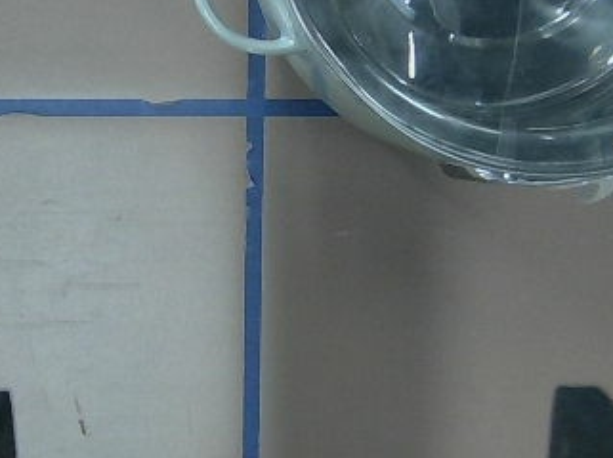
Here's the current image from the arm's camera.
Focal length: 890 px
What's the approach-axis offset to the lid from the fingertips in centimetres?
30.5
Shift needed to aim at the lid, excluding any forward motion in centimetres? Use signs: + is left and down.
-12.6, -6.9
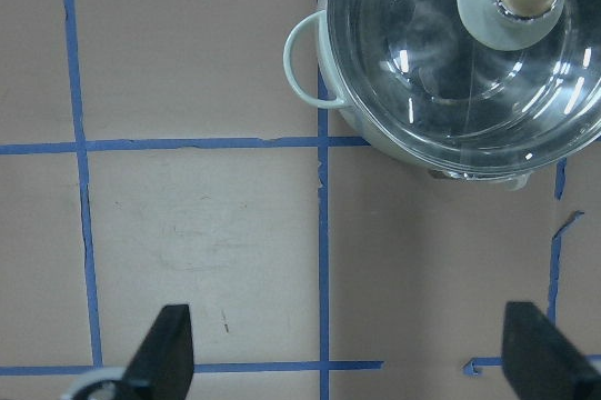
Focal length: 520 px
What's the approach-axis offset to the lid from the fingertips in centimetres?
20.3
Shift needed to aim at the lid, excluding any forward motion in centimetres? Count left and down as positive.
-10.4, -9.4
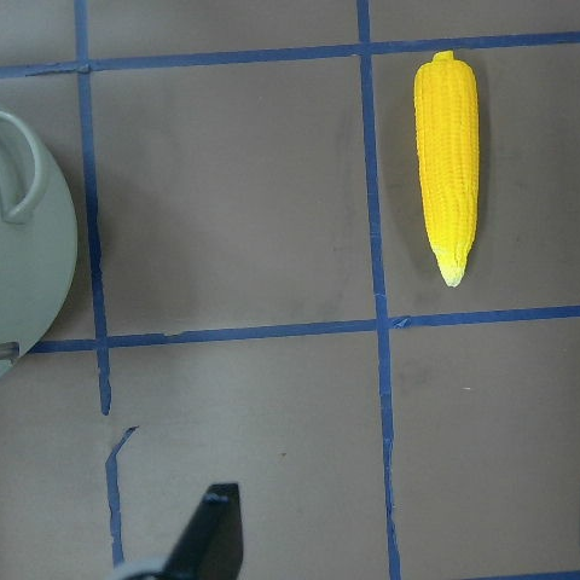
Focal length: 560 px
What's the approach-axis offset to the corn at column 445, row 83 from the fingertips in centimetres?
30.3
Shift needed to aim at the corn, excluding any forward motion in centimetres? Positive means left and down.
-4.7, -19.1
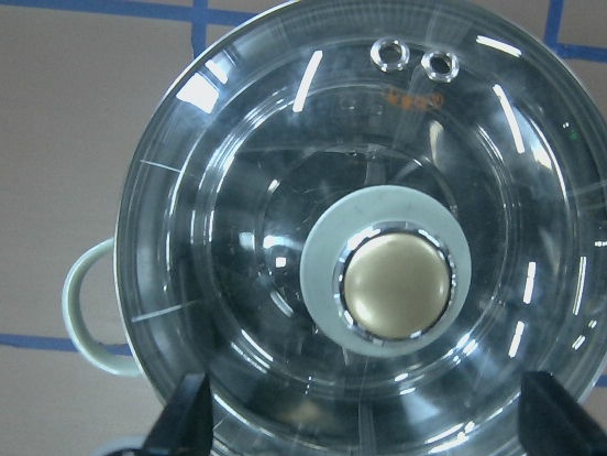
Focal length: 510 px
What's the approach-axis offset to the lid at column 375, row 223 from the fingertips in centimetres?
4.2
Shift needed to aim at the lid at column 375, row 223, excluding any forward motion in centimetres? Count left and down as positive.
-0.6, -4.6
